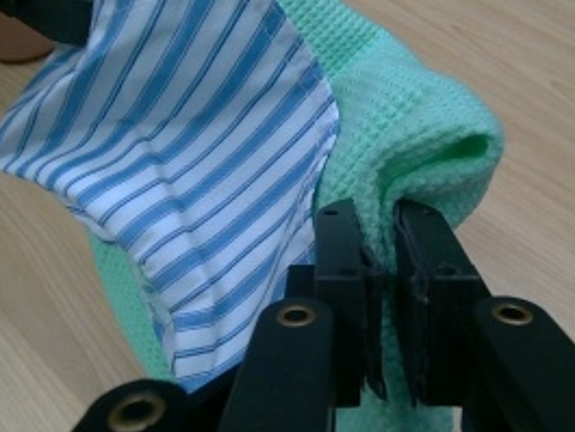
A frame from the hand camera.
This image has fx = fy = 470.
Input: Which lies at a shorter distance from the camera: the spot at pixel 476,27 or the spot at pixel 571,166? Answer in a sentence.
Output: Comparing the spot at pixel 476,27 with the spot at pixel 571,166, the nearer to the camera is the spot at pixel 571,166.
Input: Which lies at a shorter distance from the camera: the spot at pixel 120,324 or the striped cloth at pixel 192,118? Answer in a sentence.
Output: Comparing the spot at pixel 120,324 with the striped cloth at pixel 192,118, the nearer to the camera is the striped cloth at pixel 192,118.
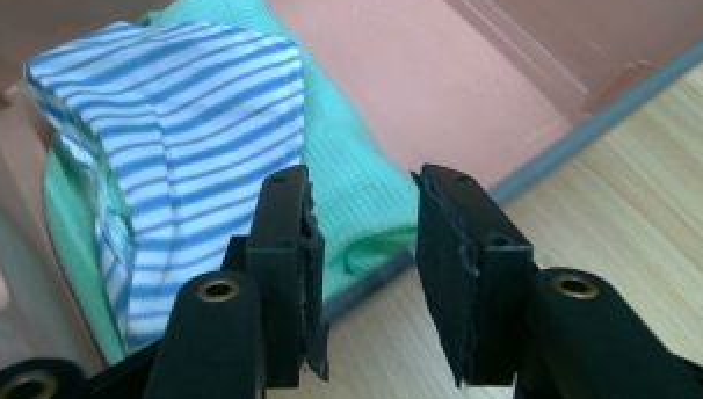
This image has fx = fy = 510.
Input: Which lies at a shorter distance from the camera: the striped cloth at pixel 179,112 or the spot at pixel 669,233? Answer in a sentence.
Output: Comparing the striped cloth at pixel 179,112 with the spot at pixel 669,233, the nearer to the camera is the striped cloth at pixel 179,112.
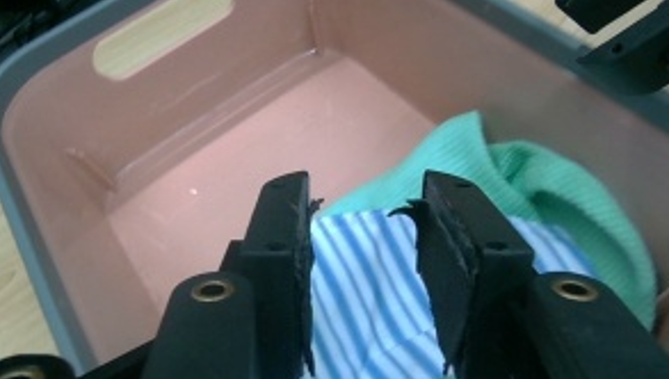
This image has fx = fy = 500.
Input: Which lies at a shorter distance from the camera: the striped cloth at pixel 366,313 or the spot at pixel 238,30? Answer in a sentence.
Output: Comparing the striped cloth at pixel 366,313 with the spot at pixel 238,30, the nearer to the camera is the striped cloth at pixel 366,313.
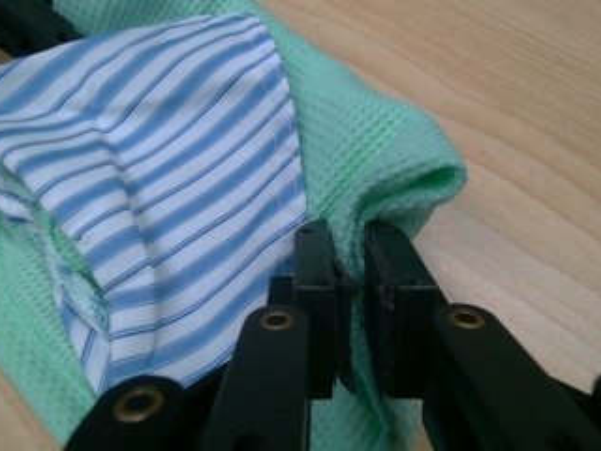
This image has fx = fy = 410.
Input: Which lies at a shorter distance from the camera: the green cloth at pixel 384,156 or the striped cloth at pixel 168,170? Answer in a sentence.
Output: Comparing the green cloth at pixel 384,156 with the striped cloth at pixel 168,170, the nearer to the camera is the green cloth.
